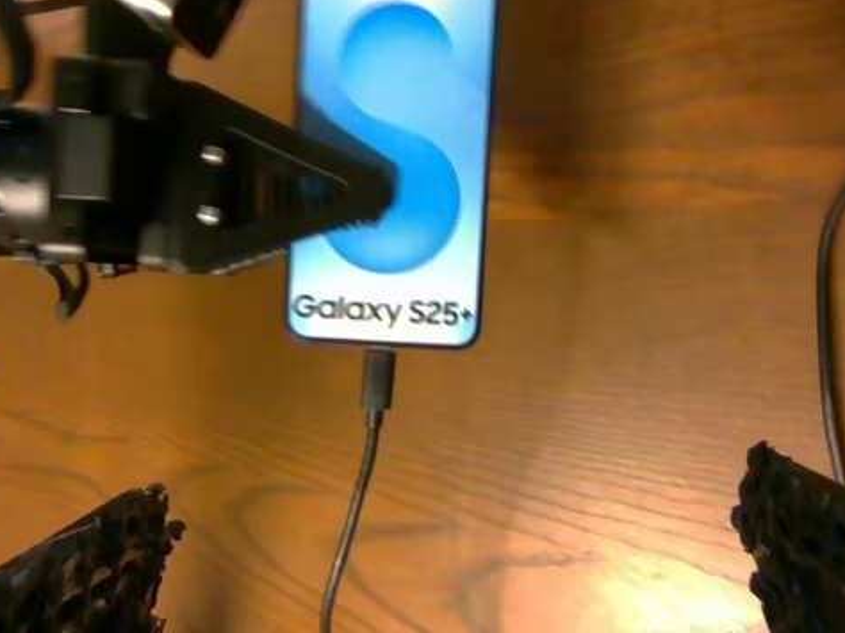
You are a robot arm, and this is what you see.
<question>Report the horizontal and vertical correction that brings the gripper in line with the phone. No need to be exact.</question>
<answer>To face the phone head-on, the hand should translate 1 cm to the left and 6 cm up.</answer>
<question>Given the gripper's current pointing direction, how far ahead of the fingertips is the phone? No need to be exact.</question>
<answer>Depth-wise, along the approach, the phone lies in front of the fingers by 16 cm.</answer>
